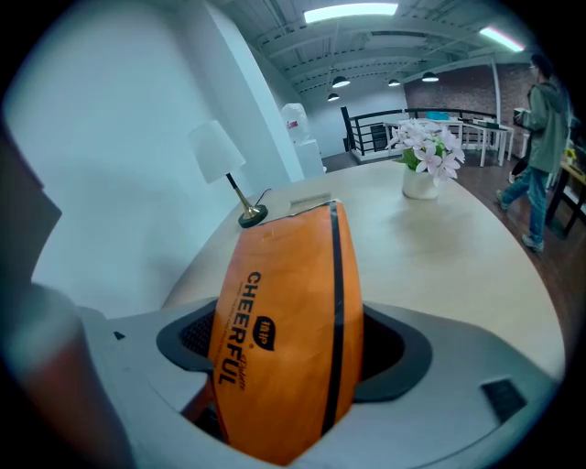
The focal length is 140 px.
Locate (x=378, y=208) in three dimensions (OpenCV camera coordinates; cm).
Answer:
(23.6, -6.5, 33.8)

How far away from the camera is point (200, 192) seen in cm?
58.7

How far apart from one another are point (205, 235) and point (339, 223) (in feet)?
2.175

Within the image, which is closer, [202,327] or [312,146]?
[202,327]

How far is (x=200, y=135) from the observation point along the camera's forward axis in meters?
0.322

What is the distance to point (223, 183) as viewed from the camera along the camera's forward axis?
0.738 m

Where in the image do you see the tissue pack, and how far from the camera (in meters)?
(283,339), 0.065 meters

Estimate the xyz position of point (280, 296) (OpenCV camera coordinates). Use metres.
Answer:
(-0.007, 0.040, 0.081)

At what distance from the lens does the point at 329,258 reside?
8.2cm

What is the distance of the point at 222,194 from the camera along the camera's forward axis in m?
0.719

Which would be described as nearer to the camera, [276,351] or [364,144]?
[276,351]

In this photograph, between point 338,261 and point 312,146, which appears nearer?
point 338,261

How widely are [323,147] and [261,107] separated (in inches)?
187.37

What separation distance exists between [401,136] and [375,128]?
4.116 metres

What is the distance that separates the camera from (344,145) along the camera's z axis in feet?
14.255

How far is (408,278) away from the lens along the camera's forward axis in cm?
18.5

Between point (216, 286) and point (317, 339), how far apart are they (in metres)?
0.372

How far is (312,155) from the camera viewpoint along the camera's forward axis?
1447mm
